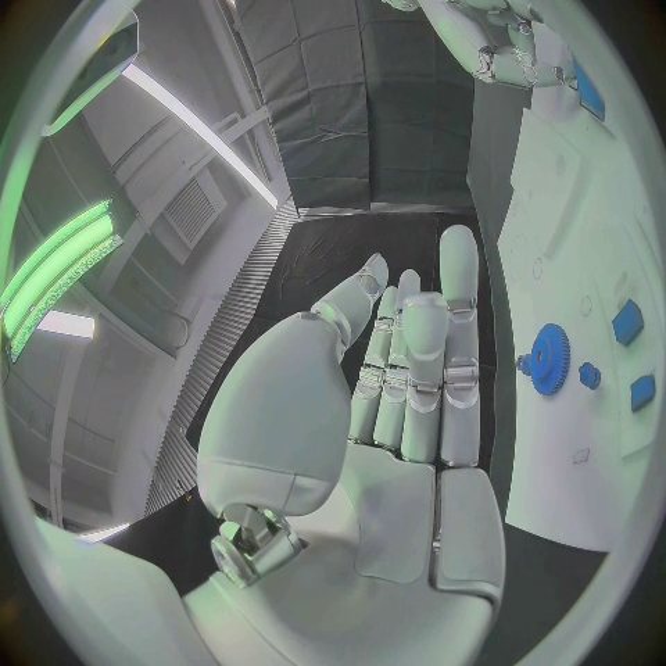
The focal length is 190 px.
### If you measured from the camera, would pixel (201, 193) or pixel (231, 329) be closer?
Pixel (231, 329)

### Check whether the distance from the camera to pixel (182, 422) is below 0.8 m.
No

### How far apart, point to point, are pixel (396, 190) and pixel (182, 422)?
1.98 m

